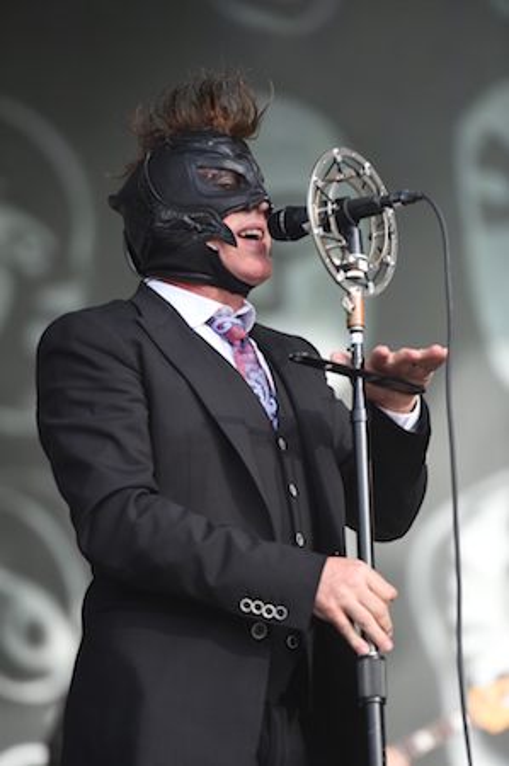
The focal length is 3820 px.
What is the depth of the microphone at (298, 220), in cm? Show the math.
Opposite edges: (268, 223), (424, 198)
Actual size across the line of sight ~ 23.8 cm
Apparent size = sqrt((424 - 268)**2 + (223 - 198)**2) = 158 px
Distance = focal length * actual size / apparent size = 3820 * 23.8 / 158 = 575.4 cm
